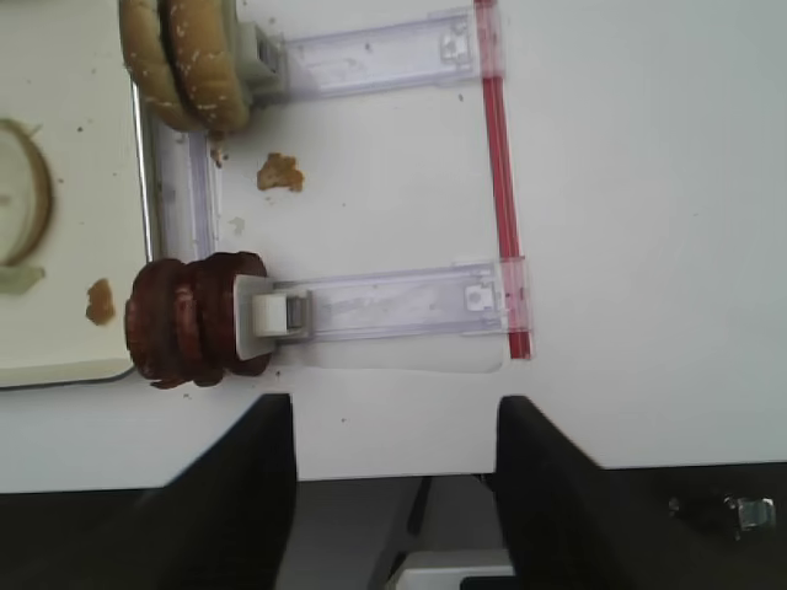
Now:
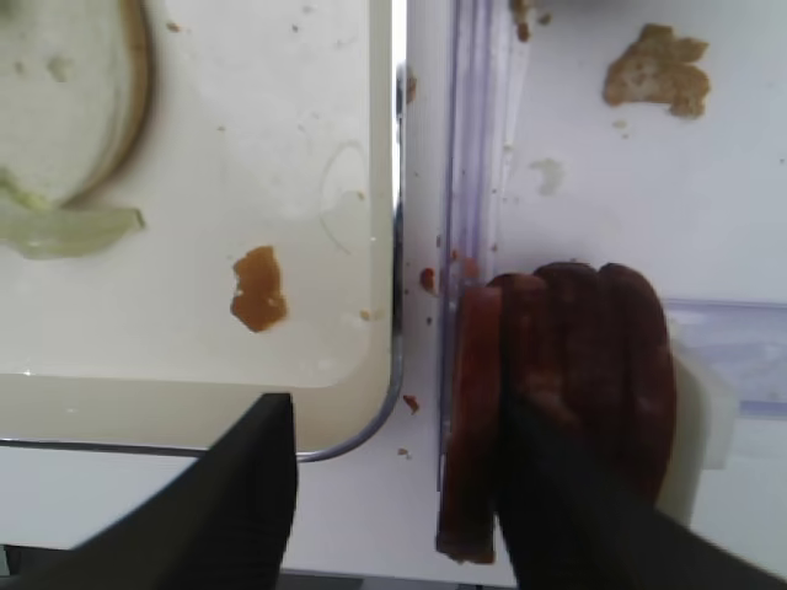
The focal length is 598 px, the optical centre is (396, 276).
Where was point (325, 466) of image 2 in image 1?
[142, 409]
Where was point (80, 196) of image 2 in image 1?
[11, 259]
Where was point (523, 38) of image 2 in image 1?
[218, 166]
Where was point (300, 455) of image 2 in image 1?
[102, 378]
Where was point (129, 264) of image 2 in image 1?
[36, 298]
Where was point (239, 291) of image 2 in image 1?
[89, 303]
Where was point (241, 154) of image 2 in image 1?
[91, 233]
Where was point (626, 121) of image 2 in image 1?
[271, 196]
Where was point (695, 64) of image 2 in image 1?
[294, 167]
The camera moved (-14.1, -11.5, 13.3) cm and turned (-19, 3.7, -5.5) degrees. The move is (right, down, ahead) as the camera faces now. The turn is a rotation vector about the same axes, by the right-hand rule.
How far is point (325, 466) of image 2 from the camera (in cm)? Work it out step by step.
Same point in image 1: (142, 409)
Lens distortion: small
Without the rotation = (142, 409) rotated by (19, -3.7, 5.5) degrees = (96, 182)
Shift in y = 182 - 466 = -284 px
Pixels from centre = 182 - 276 = -94 px
Depth = (focal length * move down - pixels from centre * move ahead) / shift = (598 * (-11.5) - (-94) * 13.3) / (-284) = (-6877 - (-1250.2)) / (-284) = -5626.8 / (-284) = 19.8 cm
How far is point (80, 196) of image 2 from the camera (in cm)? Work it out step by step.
Same point in image 1: (11, 259)
Lens distortion: small
Without the rotation = (11, 259) rotated by (19, -3.7, 5.5) degrees = (-67, 0)
Shift in y = 0 - 196 = -196 px
Pixels from centre = 0 - 276 = -276 px
Depth = (focal length * move down - pixels from centre * move ahead) / shift = (598 * (-11.5) - (-276) * 13.3) / (-196) = (-6877 - (-3670.8)) / (-196) = -3206.2 / (-196) = 16.4 cm
